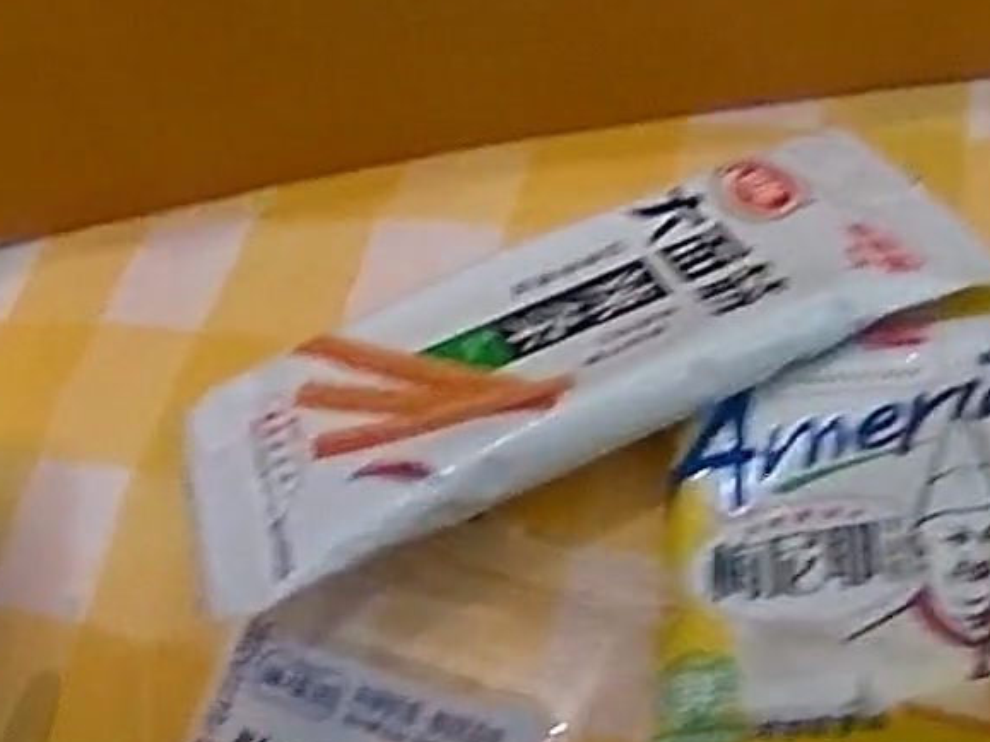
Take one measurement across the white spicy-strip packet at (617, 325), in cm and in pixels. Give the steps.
Physical size ≈ 13.5 cm
Endpoints: (194, 516), (922, 188)
Size in pixels = √((922 - 194)² + (516 - 188)²) = 798 px
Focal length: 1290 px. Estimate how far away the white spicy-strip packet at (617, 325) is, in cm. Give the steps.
Depth = focal length · physical size / size in pixels = 1290 · 13.5 / 798 = 21.8 cm
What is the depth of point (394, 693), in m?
0.181
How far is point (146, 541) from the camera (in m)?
0.227
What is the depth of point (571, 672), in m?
0.197
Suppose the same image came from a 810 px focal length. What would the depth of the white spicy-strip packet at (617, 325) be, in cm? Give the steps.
Depth = focal length · physical size / size in pixels = 810 · 13.5 / 798 = 13.7 cm
